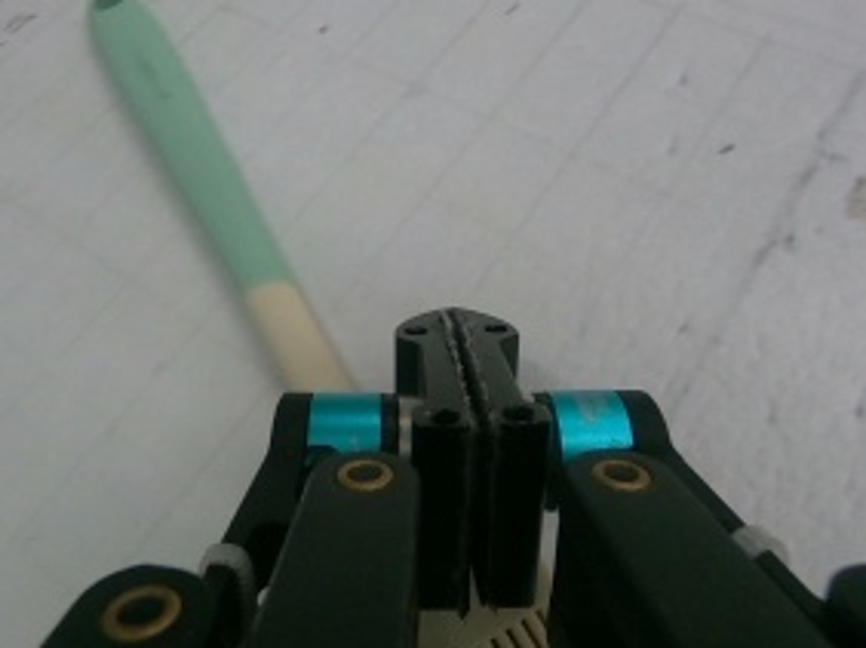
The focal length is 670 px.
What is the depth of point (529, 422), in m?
0.075
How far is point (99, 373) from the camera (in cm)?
12.4
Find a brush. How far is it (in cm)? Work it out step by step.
Position in the image: (198, 161)
Edges: (191, 210), (244, 179)
Size in the image = sqrt((244 - 191)^2 + (210 - 179)^2) = 61 px
True size ≈ 1.3 cm
Distance = focal length * true size / size in the image = 670 * 1.3 / 61 = 14.3 cm
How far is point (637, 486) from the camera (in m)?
0.066
